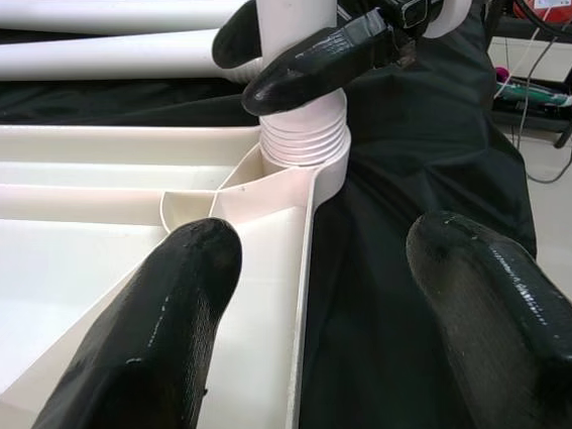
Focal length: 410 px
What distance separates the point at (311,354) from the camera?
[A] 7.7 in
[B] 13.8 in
A
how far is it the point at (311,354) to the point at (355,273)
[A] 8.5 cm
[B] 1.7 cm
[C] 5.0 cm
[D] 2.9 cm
C
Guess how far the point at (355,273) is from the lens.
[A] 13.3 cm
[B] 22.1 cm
B
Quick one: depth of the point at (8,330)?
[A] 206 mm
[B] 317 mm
A
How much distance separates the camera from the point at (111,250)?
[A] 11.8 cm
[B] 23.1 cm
B
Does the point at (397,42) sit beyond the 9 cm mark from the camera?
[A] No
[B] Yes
B
